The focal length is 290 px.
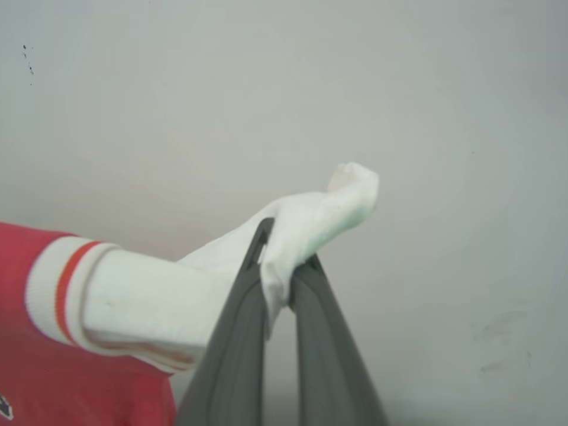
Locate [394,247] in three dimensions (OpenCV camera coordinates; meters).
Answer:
(0.149, 0.047, 0.393)

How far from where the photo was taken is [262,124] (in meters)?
0.36

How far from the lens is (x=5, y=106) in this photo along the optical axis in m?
0.36

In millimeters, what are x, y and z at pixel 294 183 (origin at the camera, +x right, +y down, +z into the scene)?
(14, -40, 394)

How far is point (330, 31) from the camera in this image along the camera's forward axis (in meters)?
0.30

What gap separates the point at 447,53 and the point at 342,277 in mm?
305

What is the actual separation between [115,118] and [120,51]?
8.2 cm

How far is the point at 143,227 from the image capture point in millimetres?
430

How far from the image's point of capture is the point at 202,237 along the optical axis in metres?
0.43

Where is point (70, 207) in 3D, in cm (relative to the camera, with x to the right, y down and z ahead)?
(-32.0, -0.8, 42.1)

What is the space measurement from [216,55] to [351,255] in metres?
0.31

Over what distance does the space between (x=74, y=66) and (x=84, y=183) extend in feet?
0.51

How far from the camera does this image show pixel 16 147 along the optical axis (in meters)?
0.39

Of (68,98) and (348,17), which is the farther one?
(68,98)

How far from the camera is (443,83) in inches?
12.02

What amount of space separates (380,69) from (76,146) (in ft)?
1.31

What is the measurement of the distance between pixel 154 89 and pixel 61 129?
148mm

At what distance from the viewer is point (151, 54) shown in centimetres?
32.7

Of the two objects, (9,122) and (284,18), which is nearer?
(284,18)

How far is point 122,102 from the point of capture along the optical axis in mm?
355
